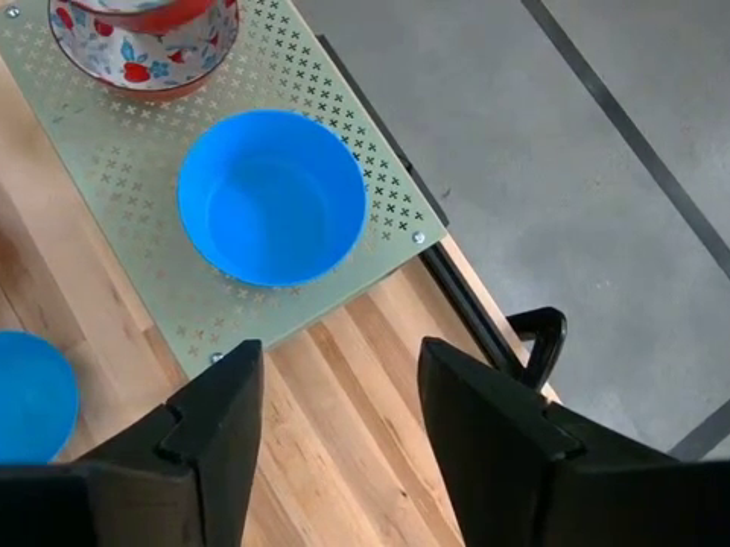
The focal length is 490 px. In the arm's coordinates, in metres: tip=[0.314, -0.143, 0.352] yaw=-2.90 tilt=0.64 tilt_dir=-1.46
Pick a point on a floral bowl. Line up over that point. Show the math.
Floral bowl: at (154, 66)
Where the gripper would land: (272, 401)
Error right in the image ≈ -0.086 m
Error up in the image ≈ 0.196 m
Image right, in the arm's axes = (cos(yaw), sin(yaw)) = (cos(-2.90), sin(-2.90)) = (-0.971, -0.239)
Image up, in the arm's axes = (-sin(yaw), cos(yaw)) = (0.239, -0.971)
Move = error right * image right + error up * image up = -0.086 * (-0.971, -0.239) + 0.196 * (0.239, -0.971) = (0.130, -0.170) m
Goal = tip + move = (0.314, -0.143) + (0.130, -0.170) = (0.444, -0.313) m
Distance to move = sqrt(0.130^2 + (-0.170)^2) = 0.214 m
Already lined up (within 0.02 m)? 0.214 >= 0.02, so no
